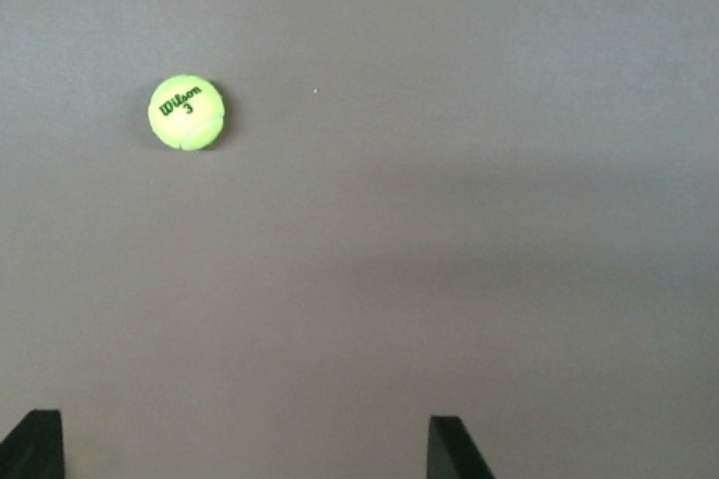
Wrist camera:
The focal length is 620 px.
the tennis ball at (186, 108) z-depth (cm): 54.8
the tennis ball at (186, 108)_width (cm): 6.6
